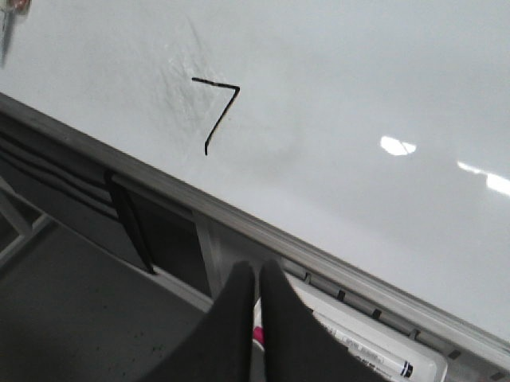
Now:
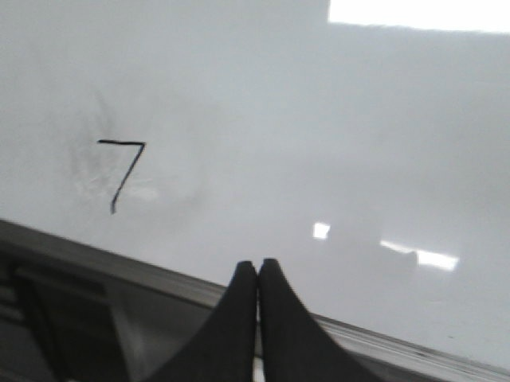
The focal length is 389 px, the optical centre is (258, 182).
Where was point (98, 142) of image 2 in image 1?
[192, 79]
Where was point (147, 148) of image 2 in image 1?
[240, 93]
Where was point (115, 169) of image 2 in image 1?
[208, 110]
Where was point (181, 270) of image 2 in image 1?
[268, 218]
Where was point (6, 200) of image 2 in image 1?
[106, 126]
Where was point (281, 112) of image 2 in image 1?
[397, 70]
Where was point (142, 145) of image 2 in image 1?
[236, 89]
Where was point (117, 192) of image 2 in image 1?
[210, 134]
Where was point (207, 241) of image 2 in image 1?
[296, 196]
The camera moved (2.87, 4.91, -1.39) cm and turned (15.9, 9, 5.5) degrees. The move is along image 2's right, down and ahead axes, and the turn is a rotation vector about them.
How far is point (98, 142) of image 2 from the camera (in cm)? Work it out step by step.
In image 1: (192, 79)
Lens distortion: small
Corrected for the turn = (192, 79) rotated by (-15.9, -9, -5.5) degrees = (125, 197)
Parallax in y = 197 - 142 = 55 px
Pixels from centre = 197 - 182 = 15 px
Depth = (focal length × move down - pixels from centre × move ahead) / parallax = (389 × 4.91 - 15 × (-1.39)) / 55 = (1909.99 - (-20.85)) / 55 = 1930.84 / 55 = 35.1 cm
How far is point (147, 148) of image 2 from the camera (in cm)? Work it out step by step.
In image 1: (240, 93)
Lens distortion: small
Corrected for the turn = (240, 93) rotated by (-15.9, -9, -5.5) degrees = (175, 207)
Parallax in y = 207 - 148 = 59 px
Pixels from centre = 207 - 182 = 25 px
Depth = (focal length × move down - pixels from centre × move ahead) / parallax = (389 × 4.91 - 25 × (-1.39)) / 59 = (1909.99 - (-34.75)) / 59 = 1944.74 / 59 = 33.0 cm
